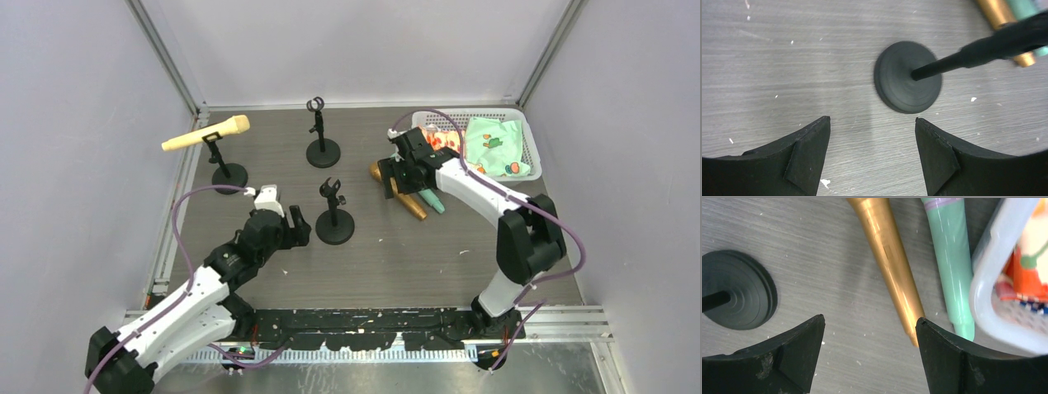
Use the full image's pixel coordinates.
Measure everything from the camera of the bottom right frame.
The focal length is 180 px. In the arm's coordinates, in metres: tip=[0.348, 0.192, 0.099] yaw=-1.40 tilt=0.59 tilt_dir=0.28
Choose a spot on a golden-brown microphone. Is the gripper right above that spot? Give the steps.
Golden-brown microphone: at (890, 259)
Going straight down, the gripper lands at: (874, 293)
Offset right in the image ≈ 0.018 m
Offset up in the image ≈ 0.046 m
Image right, in the arm's axes = (cos(yaw), sin(yaw)) = (cos(-1.40), sin(-1.40)) = (0.170, -0.985)
Image up, in the arm's axes = (-sin(yaw), cos(yaw)) = (0.985, 0.170)
Move = offset right × image right + offset up × image up = 0.018 × (0.170, -0.985) + 0.046 × (0.985, 0.170) = (0.048, -0.010) m
Goal = tip + move = (0.348, 0.192) + (0.048, -0.010) = (0.396, 0.182) m
Distance to move = √(0.048² + (-0.010)²) = 0.049 m
Lined up (within 0.02 m)? 0.049 ≥ 0.02, so no
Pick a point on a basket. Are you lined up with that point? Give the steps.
Basket: at (985, 285)
Going straight down, the gripper lands at: (874, 293)
Offset right in the image ≈ 0.078 m
Offset up in the image ≈ 0.034 m
Image right, in the arm's axes = (cos(yaw), sin(yaw)) = (cos(-1.40), sin(-1.40)) = (0.170, -0.985)
Image up, in the arm's axes = (-sin(yaw), cos(yaw)) = (0.985, 0.170)
Move = offset right × image right + offset up × image up = 0.078 × (0.170, -0.985) + 0.034 × (0.985, 0.170) = (0.047, -0.071) m
Goal = tip + move = (0.348, 0.192) + (0.047, -0.071) = (0.395, 0.121) m
Distance to move = √(0.047² + (-0.071)²) = 0.085 m
Lined up (within 0.02 m)? 0.085 ≥ 0.02, so no
